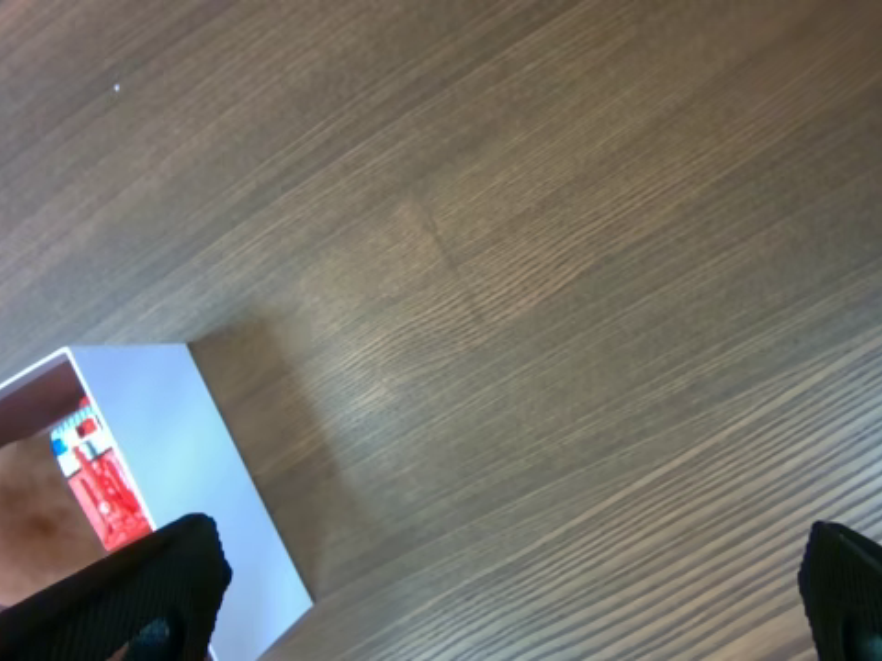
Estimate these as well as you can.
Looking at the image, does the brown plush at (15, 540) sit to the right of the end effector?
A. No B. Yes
A

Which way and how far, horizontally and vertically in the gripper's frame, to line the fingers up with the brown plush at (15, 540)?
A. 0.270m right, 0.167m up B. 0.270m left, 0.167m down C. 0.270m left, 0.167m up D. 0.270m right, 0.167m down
B

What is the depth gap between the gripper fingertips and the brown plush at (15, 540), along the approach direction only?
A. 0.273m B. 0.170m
B

